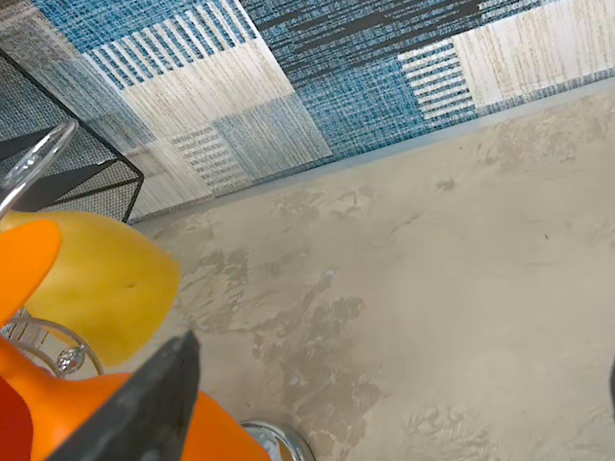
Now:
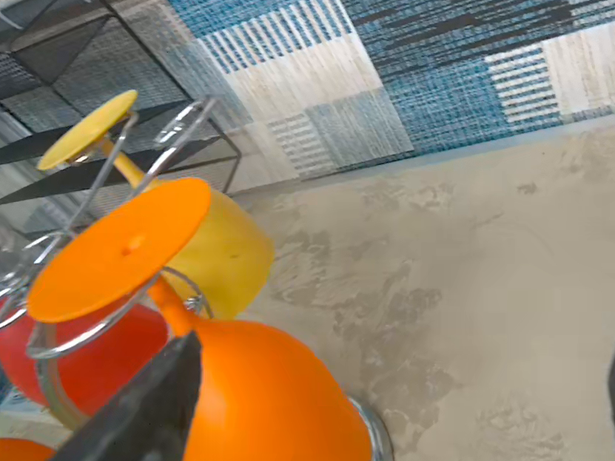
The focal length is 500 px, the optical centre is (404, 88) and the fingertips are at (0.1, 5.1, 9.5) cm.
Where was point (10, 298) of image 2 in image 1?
out of view
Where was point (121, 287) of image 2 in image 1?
out of view
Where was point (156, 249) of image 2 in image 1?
out of view
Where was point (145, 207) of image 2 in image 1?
out of view
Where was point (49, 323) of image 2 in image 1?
out of view
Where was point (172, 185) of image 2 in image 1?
[20, 229]
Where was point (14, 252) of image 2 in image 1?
out of view
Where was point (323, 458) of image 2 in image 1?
out of view
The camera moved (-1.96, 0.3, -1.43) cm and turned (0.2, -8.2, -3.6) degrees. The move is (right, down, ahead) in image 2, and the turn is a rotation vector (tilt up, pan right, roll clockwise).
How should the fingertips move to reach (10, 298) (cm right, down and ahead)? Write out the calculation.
In image 1: out of view, so can't triangulate
Estimated depth ~ 25.4 cm
Right of the camera ~ -20.1 cm
Down from the camera ~ 10.0 cm
Offset = (right, down, depth) - fingertips = (-20.1, 10.0, 25.4) - (0.1, 5.1, 9.5) = (-20.2, 4.9, 15.9) cm
Is that point where the fingertips would close? no
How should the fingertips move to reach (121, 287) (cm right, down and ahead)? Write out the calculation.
In image 1: out of view, so can't triangulate
Estimated depth ~ 18.8 cm
Right of the camera ~ -10.7 cm
Down from the camera ~ 7.0 cm
Offset = (right, down, depth) - fingertips = (-10.7, 7.0, 18.8) - (0.1, 5.1, 9.5) = (-10.8, 1.9, 9.3) cm
Is that point where the fingertips would close? no
